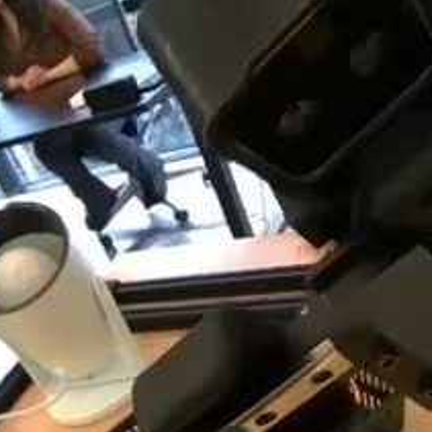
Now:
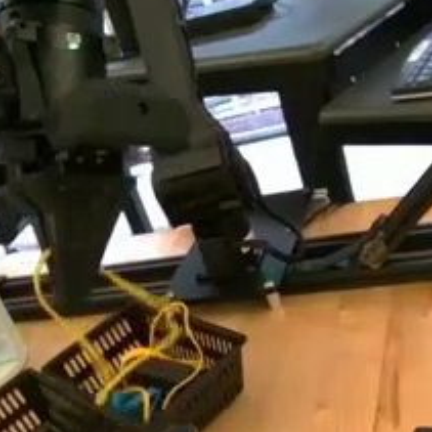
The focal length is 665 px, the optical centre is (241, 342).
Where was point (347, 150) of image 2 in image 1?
out of view
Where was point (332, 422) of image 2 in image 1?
out of view
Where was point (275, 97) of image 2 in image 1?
hidden
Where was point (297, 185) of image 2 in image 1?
out of view
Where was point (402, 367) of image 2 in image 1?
out of view
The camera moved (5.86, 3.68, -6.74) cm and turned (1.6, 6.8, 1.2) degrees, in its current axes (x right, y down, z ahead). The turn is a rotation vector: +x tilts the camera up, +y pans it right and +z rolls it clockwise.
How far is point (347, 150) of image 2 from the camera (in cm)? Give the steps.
Same point in image 1: out of view, so can't triangulate
Depth ≈ 91.3 cm
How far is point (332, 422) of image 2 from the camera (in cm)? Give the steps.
Same point in image 1: out of view, so can't triangulate
Depth ≈ 49.9 cm
